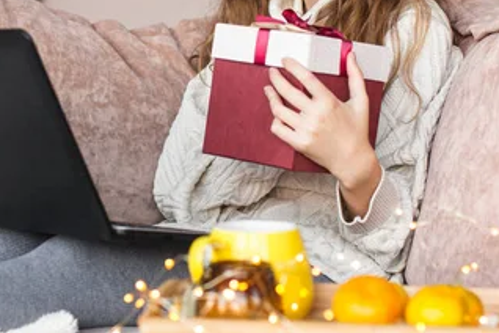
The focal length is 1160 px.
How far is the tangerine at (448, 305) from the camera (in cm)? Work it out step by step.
Edge pixels: (405, 309), (483, 309)
Physical size ≈ 6.5 cm
Apparent size = 483 - 405 = 78 px
Depth = focal length * physical size / apparent size = 1160 * 6.5 / 78 = 96.7 cm
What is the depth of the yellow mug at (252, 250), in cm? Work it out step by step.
Edge pixels: (188, 249), (313, 295)
Physical size ≈ 12.2 cm
Apparent size = sqrt((313 - 188)^2 + (295 - 249)^2) = 133 px
Depth = focal length * physical size / apparent size = 1160 * 12.2 / 133 = 106.4 cm
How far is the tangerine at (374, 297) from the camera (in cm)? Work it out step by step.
Edge pixels: (332, 298), (407, 301)
Physical size ≈ 6.5 cm
Apparent size = sqrt((407 - 332)^2 + (301 - 298)^2) = 75 px
Depth = focal length * physical size / apparent size = 1160 * 6.5 / 75 = 100.5 cm
